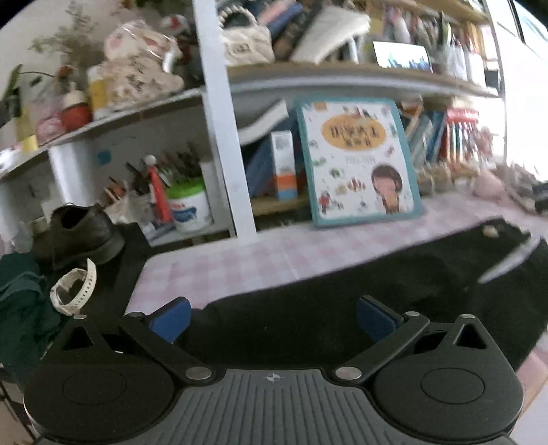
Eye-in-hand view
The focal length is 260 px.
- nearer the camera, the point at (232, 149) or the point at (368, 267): the point at (368, 267)
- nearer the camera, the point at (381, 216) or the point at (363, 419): the point at (363, 419)
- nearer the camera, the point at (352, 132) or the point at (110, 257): the point at (110, 257)
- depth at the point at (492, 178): 48 cm
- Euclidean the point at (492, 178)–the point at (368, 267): 51 cm
